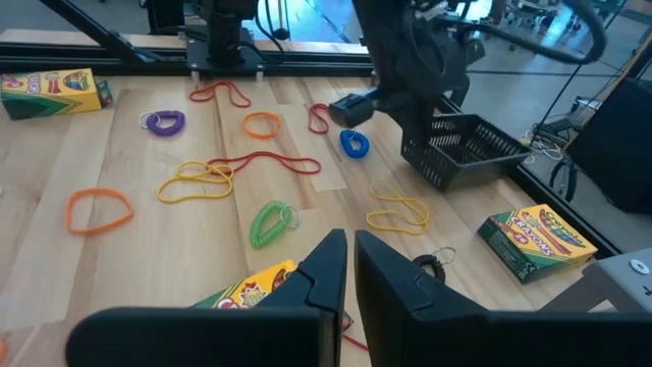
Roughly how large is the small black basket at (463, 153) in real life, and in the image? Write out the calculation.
Real size ≈ 16.3 cm
Edges: (405, 159), (514, 139)
Size in the image = √((514 - 405)² + (159 - 139)²) = 111 px
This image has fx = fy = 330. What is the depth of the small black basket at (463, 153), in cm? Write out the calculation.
Depth = focal length × real size / size in the image = 330 × 16.3 / 111 = 48.5 cm
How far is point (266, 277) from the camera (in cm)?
26.7
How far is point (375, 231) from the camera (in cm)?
35.9
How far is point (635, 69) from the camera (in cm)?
187.3
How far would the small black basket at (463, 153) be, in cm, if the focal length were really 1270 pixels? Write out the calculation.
Depth = focal length × real size / size in the image = 1270 × 16.3 / 111 = 186.5 cm
